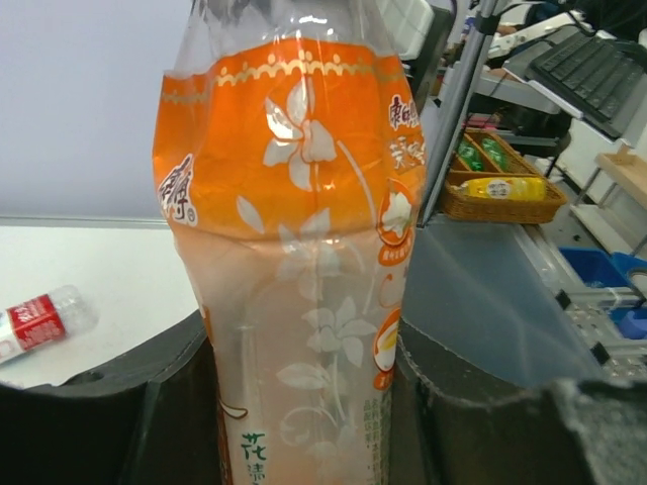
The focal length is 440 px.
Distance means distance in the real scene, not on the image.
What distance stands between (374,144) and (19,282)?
30.70 inches

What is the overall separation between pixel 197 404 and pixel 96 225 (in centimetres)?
82.2

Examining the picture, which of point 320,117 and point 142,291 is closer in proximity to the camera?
point 320,117

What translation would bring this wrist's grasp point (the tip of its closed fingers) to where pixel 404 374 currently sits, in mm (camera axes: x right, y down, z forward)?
(21, 6, -69)

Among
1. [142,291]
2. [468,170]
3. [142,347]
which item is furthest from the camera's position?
[468,170]

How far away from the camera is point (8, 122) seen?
2.360ft

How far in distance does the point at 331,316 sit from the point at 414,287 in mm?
737

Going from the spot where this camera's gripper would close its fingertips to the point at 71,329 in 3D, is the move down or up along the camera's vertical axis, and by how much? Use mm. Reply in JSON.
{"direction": "down", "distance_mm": 107}

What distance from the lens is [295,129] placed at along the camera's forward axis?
64 millimetres

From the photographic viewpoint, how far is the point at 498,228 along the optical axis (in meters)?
0.965

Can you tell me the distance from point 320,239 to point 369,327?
0.021 meters

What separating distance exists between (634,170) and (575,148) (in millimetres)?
475

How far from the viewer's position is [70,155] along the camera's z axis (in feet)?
2.525

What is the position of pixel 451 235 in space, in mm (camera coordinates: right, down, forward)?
(268, -14, 919)

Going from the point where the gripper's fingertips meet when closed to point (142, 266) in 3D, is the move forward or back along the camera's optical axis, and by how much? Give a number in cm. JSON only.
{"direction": "forward", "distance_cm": 58.9}

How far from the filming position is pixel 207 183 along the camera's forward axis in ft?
0.222

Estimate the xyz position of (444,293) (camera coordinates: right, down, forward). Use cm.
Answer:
(21.8, 9.2, 78.9)

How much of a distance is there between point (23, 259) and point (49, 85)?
0.933 feet

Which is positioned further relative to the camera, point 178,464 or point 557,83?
point 557,83

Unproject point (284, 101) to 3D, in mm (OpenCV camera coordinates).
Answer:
(-6, -21, 64)

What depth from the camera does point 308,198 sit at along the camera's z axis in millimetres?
66

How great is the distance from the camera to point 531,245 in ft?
3.043

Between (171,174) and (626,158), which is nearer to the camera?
(171,174)

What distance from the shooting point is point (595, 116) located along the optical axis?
54.7 centimetres

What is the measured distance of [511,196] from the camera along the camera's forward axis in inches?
37.38

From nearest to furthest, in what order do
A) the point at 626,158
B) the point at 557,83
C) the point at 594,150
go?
the point at 557,83 → the point at 626,158 → the point at 594,150

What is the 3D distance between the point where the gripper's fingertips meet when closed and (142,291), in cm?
61.9
